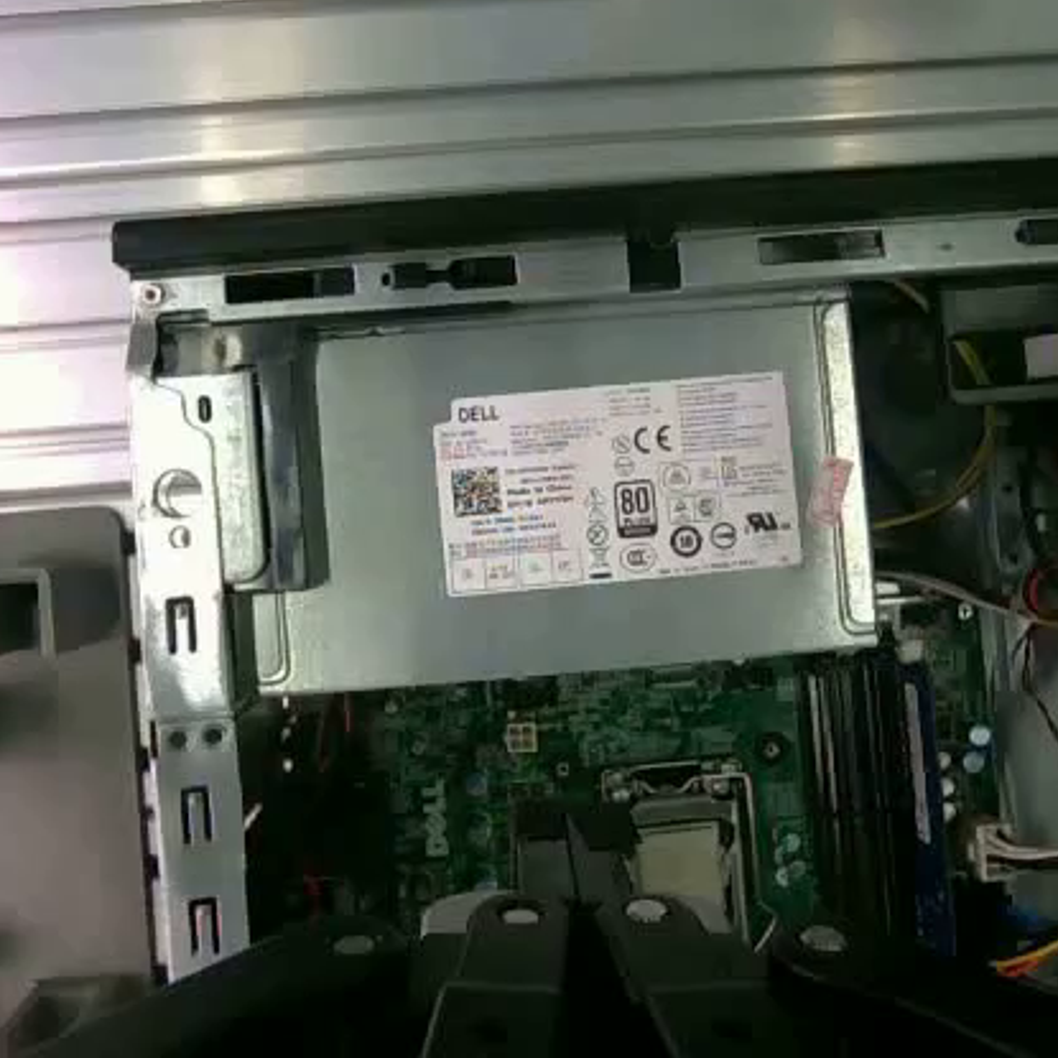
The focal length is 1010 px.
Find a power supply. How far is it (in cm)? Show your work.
Pixel: (559, 495)
Edge pixels: (535, 308), (565, 669)
Size in pixels = √((565 - 535)² + (669 - 308)²) = 362 px
Physical size ≈ 7.8 cm
Depth = focal length · physical size / size in pixels = 1010 · 7.8 / 362 = 21.8 cm
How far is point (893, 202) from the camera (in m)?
0.212
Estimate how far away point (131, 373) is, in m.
0.205
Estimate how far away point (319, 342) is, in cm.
21.8
